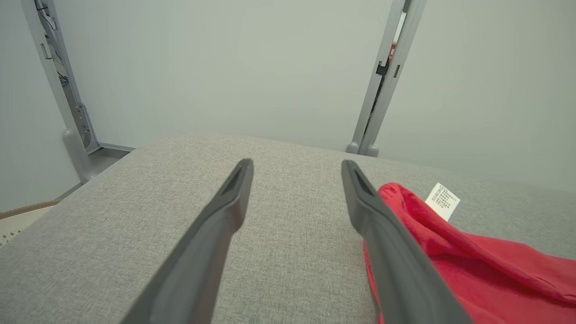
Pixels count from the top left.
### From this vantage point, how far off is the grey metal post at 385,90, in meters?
0.652 meters.

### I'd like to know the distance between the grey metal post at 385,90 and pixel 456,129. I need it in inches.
10.7 inches.

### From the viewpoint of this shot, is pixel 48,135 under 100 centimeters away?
Yes.

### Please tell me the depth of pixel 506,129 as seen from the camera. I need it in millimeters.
669 millimeters.

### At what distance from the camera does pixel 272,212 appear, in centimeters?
25.0 centimeters.

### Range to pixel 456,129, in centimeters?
68.6 centimeters.

